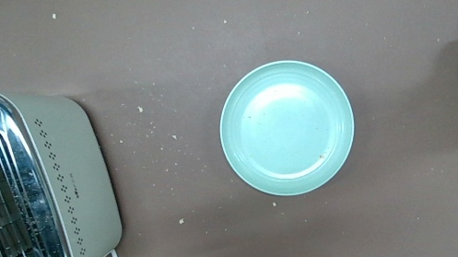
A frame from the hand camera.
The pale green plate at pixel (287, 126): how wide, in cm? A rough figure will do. 20cm
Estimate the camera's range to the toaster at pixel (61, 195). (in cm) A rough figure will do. 40cm
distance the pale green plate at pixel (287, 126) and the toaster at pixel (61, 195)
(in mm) 320mm
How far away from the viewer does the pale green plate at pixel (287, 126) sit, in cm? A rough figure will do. 55cm
